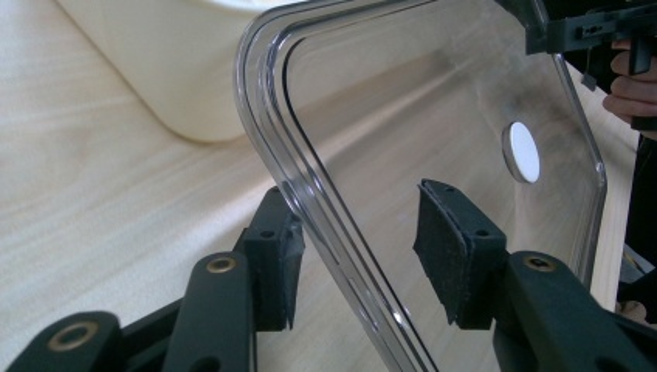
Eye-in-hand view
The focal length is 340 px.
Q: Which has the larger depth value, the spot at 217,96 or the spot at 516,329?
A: the spot at 217,96
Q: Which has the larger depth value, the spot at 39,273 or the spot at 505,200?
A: the spot at 505,200
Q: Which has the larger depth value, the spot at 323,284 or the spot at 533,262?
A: the spot at 323,284
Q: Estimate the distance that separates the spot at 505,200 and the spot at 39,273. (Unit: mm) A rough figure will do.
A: 252 mm
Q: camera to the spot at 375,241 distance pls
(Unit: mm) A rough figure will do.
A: 169 mm
